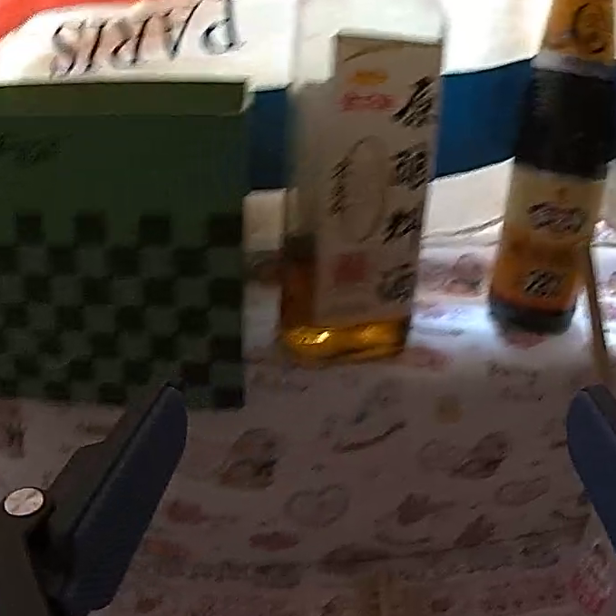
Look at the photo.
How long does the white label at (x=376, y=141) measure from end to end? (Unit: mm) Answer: 136
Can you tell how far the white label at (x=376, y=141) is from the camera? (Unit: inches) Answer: 9.7
